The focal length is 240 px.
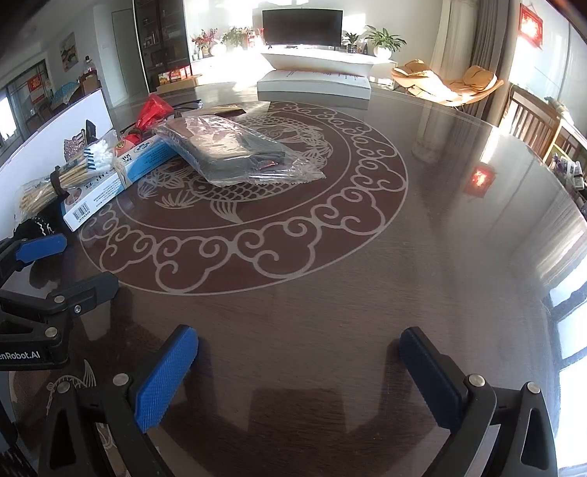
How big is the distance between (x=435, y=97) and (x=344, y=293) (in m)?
1.92

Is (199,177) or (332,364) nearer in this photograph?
(332,364)

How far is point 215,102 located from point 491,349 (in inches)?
18.57

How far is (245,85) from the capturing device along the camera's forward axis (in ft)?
1.44

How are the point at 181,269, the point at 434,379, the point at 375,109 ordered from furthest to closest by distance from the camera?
the point at 375,109 → the point at 181,269 → the point at 434,379

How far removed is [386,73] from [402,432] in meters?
2.89

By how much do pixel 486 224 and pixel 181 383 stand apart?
0.25 m

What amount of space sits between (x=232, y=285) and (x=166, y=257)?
0.167ft

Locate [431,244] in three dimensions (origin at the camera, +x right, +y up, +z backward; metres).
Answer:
(0.092, -0.003, -0.142)

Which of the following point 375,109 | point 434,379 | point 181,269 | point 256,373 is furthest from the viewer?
point 375,109

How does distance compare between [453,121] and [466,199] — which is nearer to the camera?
[466,199]

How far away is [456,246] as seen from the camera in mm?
141

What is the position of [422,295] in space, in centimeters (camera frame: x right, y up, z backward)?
(7.2, -3.1, -11.7)

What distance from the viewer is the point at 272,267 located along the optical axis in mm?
131

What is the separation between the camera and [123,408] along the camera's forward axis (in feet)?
0.14

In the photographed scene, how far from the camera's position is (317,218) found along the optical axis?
15.5 centimetres

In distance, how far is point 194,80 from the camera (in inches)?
85.25

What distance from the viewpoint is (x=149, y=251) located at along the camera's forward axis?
13.8cm

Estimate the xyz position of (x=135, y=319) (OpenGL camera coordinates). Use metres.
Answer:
(-0.089, -0.043, -0.107)

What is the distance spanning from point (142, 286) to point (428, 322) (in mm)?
163

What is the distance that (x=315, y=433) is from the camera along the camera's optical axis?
75 mm

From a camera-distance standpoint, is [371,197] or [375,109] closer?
[371,197]

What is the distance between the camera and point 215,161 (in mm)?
160
